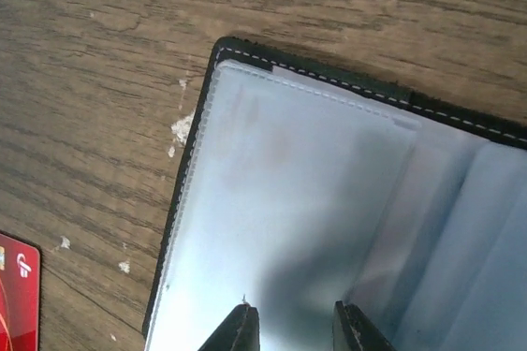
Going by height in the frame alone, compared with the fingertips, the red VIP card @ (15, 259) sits higher.
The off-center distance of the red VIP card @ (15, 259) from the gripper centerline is 123 mm to the left.
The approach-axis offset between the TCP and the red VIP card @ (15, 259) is 59 mm.
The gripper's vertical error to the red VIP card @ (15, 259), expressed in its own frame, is 22 mm down.
